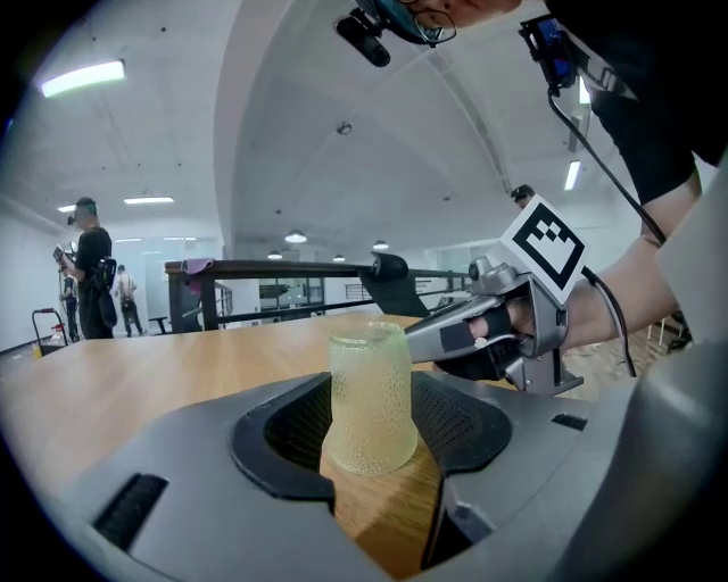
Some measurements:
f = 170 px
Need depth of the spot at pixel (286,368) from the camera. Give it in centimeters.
About 26.4 cm.

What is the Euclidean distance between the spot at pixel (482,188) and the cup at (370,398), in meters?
Best guess: 4.981 m.

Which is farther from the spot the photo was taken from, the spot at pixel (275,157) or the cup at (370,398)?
The spot at pixel (275,157), by depth.

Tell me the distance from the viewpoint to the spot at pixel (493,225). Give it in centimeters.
The camera is 470.0 cm from the spot at pixel (493,225).

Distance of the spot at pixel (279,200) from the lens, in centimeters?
Somewhere near 346.3 cm.

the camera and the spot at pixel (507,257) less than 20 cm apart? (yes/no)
Yes

